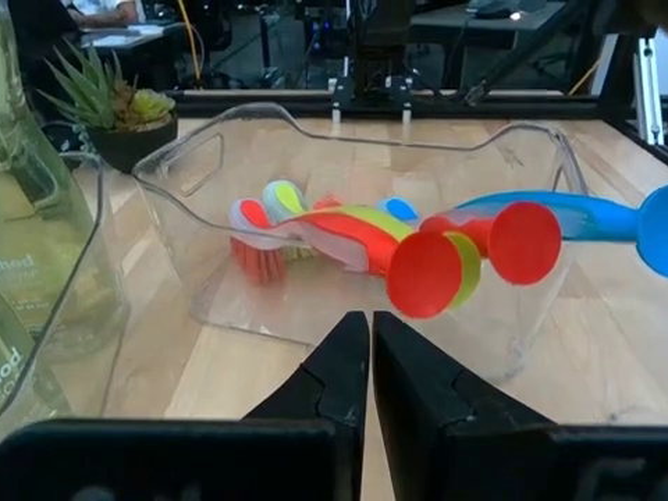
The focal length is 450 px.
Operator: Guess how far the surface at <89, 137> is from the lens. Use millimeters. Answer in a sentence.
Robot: From where the picture was taken, the surface at <89, 137> is about 485 millimeters away.
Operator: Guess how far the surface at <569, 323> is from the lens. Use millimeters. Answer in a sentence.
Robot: From where the picture was taken, the surface at <569, 323> is about 305 millimeters away.
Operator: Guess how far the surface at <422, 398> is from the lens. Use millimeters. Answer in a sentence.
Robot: From where the picture was taken, the surface at <422, 398> is about 68 millimeters away.
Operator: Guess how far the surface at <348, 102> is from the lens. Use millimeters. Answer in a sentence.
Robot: From where the picture was taken, the surface at <348, 102> is about 693 millimeters away.
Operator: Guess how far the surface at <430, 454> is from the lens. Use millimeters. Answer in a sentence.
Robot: From where the picture was taken, the surface at <430, 454> is about 66 millimeters away.
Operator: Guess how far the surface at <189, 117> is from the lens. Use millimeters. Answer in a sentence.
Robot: From where the picture was taken, the surface at <189, 117> is about 701 millimeters away.
